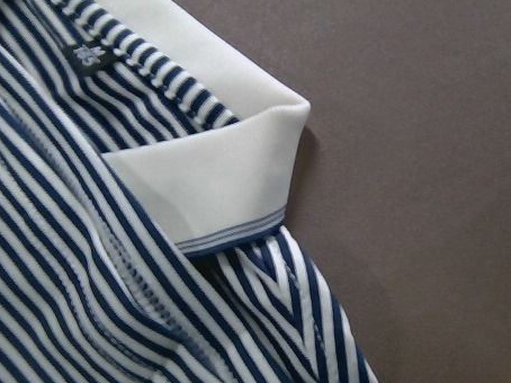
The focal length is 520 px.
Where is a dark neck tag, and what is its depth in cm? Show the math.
Pixel: (89, 56)
Opposite edges: (72, 64), (106, 46)
Size in pixels = √((106 − 72)² + (64 − 46)²) = 38 px
Physical size ≈ 1.4 cm
Distance = focal length × physical size ÷ size in pixels = 520 × 1.4 ÷ 38 = 19.2 cm
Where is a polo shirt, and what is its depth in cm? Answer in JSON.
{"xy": [150, 355], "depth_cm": 16.0}
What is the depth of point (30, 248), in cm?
16.6
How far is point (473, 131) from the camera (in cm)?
17.7
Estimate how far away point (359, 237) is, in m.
0.172
